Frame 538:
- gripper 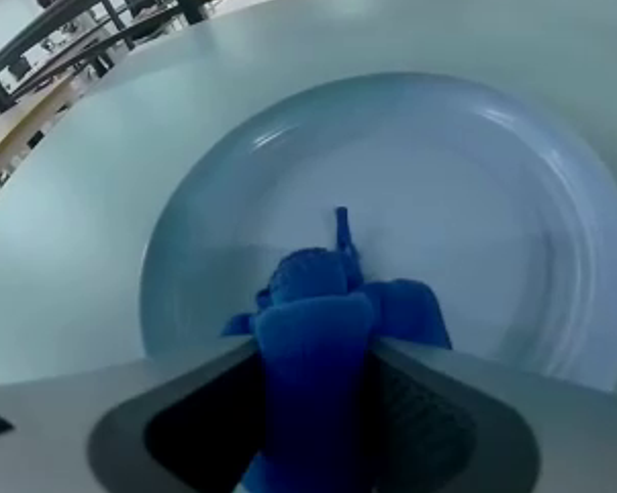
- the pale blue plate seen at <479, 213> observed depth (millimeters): 155
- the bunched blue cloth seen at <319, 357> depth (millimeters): 91
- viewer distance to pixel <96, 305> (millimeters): 207
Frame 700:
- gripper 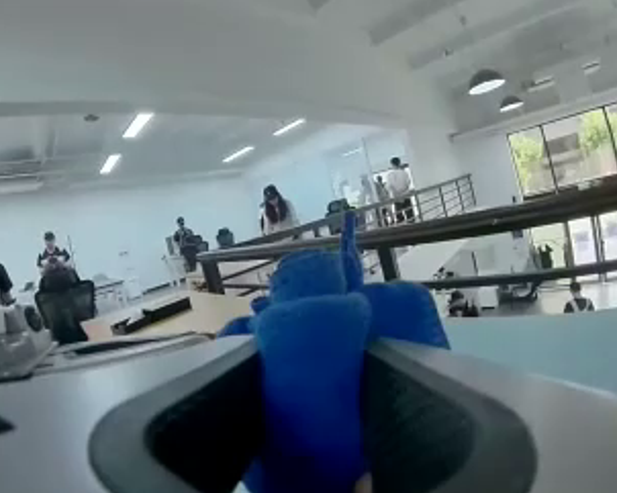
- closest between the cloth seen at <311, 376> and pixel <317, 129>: cloth seen at <311, 376>
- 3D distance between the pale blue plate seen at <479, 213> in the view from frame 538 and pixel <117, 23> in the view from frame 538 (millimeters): 3137
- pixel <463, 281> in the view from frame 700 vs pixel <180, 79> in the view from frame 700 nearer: pixel <463, 281> in the view from frame 700
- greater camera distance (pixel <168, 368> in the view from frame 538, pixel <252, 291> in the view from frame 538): pixel <252, 291> in the view from frame 538
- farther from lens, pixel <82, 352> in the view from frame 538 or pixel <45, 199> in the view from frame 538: pixel <45, 199> in the view from frame 538
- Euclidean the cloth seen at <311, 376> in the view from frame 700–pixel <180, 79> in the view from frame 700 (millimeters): 2618
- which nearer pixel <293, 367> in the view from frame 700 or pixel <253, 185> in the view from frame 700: pixel <293, 367> in the view from frame 700
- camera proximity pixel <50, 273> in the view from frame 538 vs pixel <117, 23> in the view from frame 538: pixel <50, 273> in the view from frame 538
